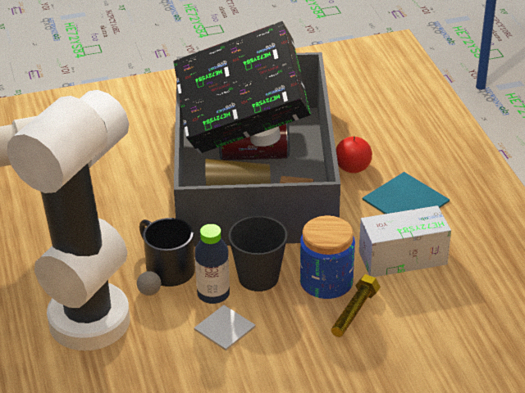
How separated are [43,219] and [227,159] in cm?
33.3

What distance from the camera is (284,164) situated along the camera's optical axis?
2182mm

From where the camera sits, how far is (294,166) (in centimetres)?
217.8

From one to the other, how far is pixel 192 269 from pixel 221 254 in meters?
0.11

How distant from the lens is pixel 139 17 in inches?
151.84

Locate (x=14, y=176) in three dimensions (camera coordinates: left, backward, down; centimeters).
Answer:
(43.0, -216.9, -3.5)

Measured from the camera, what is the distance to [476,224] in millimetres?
2057

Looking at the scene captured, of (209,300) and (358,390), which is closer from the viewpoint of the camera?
(358,390)

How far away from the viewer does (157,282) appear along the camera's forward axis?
6.287 ft

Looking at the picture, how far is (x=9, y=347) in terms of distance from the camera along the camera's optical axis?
6.077 feet

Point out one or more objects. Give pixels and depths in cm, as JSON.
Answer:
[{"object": "jar", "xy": [327, 257], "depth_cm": 186.6}, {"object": "tile", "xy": [225, 327], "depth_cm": 187.2}]

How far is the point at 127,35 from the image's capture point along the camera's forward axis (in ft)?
12.39

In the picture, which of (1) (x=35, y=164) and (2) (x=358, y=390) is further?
(2) (x=358, y=390)

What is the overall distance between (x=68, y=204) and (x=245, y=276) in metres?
0.34

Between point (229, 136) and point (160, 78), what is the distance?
362mm

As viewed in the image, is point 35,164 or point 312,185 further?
point 312,185

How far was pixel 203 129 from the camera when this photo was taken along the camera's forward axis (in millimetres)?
2071

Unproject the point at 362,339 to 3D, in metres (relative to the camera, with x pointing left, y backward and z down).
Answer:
(-0.148, -1.858, 0.212)
